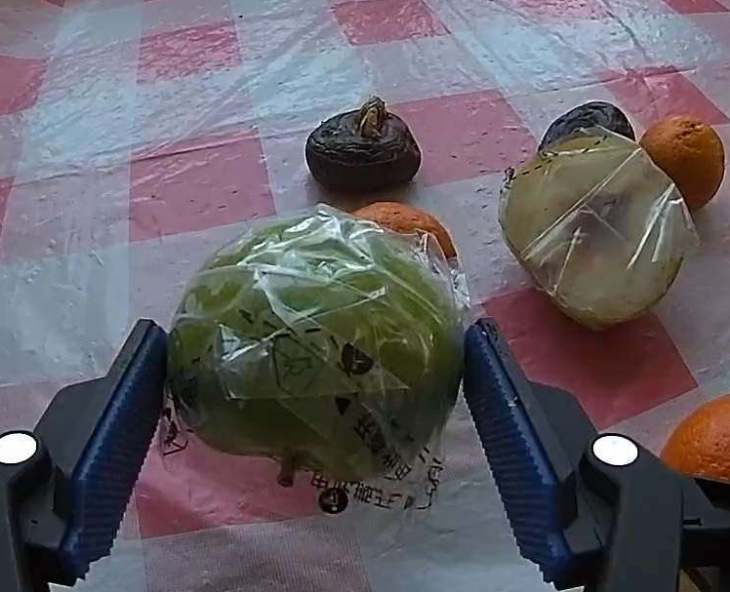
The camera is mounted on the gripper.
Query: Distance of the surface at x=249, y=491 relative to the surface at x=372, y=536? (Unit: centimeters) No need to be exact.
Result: Roughly 3 cm.
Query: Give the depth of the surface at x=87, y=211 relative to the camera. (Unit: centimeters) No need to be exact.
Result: Roughly 22 cm.
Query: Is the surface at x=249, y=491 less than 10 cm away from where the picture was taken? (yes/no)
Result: No
